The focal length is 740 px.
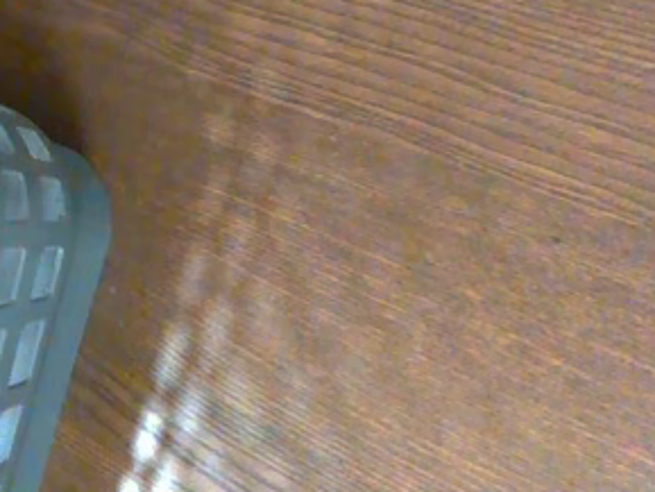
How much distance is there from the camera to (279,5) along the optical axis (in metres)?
0.312

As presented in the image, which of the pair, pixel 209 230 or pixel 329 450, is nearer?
pixel 329 450

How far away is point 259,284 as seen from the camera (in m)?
0.316

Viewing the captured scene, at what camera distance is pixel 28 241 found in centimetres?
28.0

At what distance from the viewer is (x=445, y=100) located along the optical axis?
0.936 ft

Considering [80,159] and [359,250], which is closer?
[359,250]

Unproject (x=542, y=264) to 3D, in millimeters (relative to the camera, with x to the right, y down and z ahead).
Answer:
(78, 6, 272)

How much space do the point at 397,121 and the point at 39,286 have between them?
15.9cm

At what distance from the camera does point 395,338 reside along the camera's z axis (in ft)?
0.961

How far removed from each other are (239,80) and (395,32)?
0.239 feet

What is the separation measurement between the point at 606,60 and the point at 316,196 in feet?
0.402

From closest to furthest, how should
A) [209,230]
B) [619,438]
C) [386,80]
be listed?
[619,438] → [386,80] → [209,230]

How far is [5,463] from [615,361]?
0.251 meters

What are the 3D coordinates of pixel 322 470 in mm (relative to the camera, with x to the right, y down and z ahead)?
(-2, 91, 305)

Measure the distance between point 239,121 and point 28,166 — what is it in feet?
0.295

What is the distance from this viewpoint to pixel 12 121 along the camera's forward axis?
11.56 inches

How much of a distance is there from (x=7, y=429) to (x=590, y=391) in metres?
0.232

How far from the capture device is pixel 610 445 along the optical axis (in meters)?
0.264

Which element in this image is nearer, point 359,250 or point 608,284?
point 608,284

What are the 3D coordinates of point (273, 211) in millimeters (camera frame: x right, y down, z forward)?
(-23, -15, 313)

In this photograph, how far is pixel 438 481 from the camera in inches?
11.30

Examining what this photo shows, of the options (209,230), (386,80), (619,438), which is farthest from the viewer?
(209,230)

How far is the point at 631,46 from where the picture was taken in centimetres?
26.0
